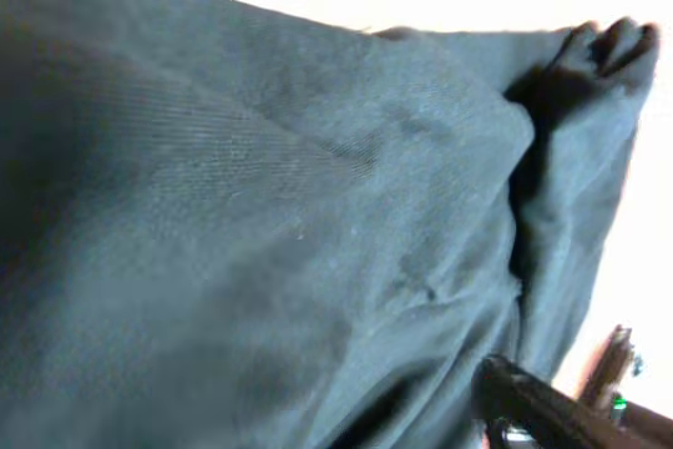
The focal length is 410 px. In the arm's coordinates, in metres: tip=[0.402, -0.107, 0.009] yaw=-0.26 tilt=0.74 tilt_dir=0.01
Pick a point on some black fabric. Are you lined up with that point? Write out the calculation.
Black fabric: at (263, 210)
Spot straight below the gripper: (278, 347)
Error right in the picture ≈ -0.003 m
Error up in the picture ≈ 0.036 m
Picture right, in the arm's axes = (cos(yaw), sin(yaw)) = (cos(-0.26), sin(-0.26)) = (0.966, -0.257)
Picture up, in the arm's axes = (-sin(yaw), cos(yaw)) = (0.257, 0.966)
Move = error right × picture right + error up × picture up = -0.003 × (0.966, -0.257) + 0.036 × (0.257, 0.966) = (0.006, 0.036) m
New position = tip + move = (0.402, -0.107) + (0.006, 0.036) = (0.408, -0.071) m
Distance to move = √(0.006² + 0.036²) = 0.036 m
Lined up (within 0.02 m)? 0.036 ≥ 0.02, so no
